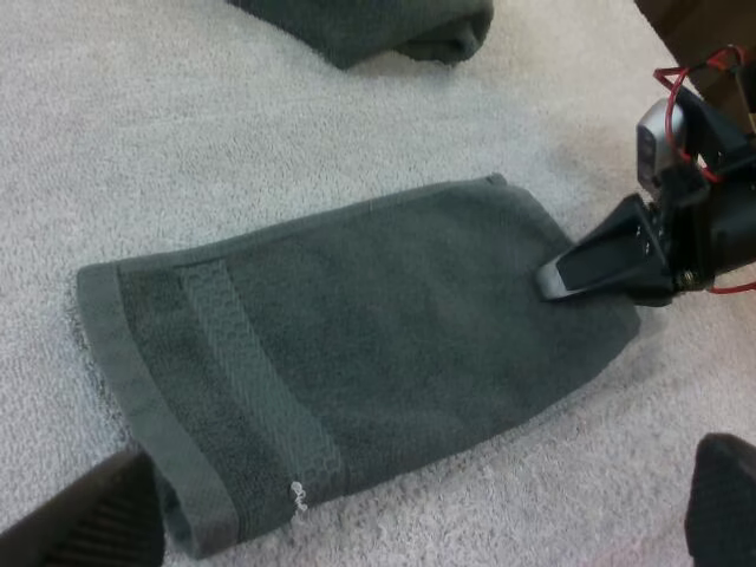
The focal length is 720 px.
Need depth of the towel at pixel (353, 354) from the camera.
36.7 cm
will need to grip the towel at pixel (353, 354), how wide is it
14.6 cm
